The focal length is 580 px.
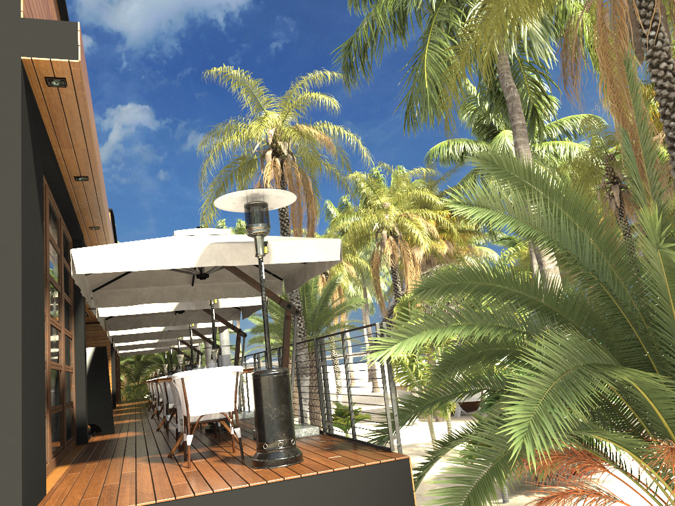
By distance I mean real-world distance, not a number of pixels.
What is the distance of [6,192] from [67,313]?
14.2 ft

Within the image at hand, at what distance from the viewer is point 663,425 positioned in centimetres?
431

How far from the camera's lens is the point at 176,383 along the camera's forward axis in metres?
5.14

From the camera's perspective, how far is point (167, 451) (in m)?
6.10

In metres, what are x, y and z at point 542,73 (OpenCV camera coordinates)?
(5.11, -4.19, 14.53)

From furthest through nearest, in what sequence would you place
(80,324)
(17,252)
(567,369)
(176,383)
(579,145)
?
(579,145) → (80,324) → (176,383) → (17,252) → (567,369)

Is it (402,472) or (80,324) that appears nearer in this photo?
(402,472)

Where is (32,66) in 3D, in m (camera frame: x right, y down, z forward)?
(-2.14, -1.23, 4.11)

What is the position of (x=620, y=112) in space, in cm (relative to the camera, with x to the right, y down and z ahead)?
(323, -147, 668)

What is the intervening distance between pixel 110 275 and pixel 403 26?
11.2 m

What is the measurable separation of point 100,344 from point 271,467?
18002mm

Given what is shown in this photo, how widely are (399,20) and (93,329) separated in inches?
571

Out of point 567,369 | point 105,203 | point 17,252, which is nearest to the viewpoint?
point 567,369

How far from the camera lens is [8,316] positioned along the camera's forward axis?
362 centimetres

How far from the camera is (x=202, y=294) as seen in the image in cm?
746

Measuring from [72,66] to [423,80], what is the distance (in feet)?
32.4

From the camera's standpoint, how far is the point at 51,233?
6.41 meters

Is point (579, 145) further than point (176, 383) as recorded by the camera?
Yes

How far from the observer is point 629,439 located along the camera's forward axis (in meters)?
4.02

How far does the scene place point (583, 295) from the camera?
6.23m

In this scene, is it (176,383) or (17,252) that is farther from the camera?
(176,383)

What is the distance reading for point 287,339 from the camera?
643 centimetres

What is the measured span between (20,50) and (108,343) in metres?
18.2
